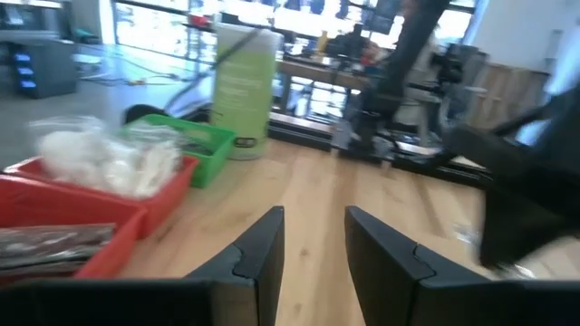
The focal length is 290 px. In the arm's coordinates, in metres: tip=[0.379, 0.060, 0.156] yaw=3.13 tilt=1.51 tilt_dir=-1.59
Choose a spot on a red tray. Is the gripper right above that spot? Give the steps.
Red tray: at (159, 205)
Going straight down, the gripper lands: below the picture
Error right in the picture ≈ -0.132 m
Error up in the picture ≈ 0.171 m
Picture right, in the arm's axes = (cos(yaw), sin(yaw)) = (cos(3.13), sin(3.13)) = (-1.000, 0.012)
Picture up, in the arm's axes = (-sin(yaw), cos(yaw)) = (-0.012, -1.000)
Move = error right * picture right + error up * picture up = -0.132 * (-1.000, 0.012) + 0.171 * (-0.012, -1.000) = (0.130, -0.173) m
Target = tip + move = (0.379, 0.060) + (0.130, -0.173) = (0.509, -0.113) m
Length of the move = sqrt(0.130^2 + (-0.173)^2) = 0.216 m
Lined up (within 0.02 m)? 0.216 >= 0.02, so no
